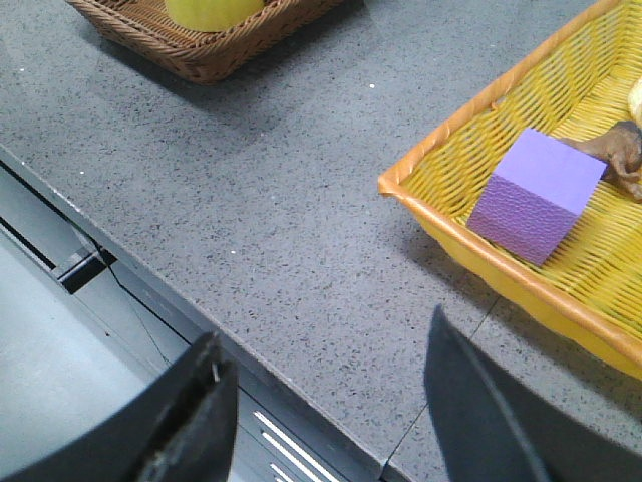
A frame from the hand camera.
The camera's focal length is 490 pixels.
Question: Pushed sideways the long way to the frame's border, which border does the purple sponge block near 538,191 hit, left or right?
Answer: left

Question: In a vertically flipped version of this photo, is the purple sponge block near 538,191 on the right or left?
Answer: right

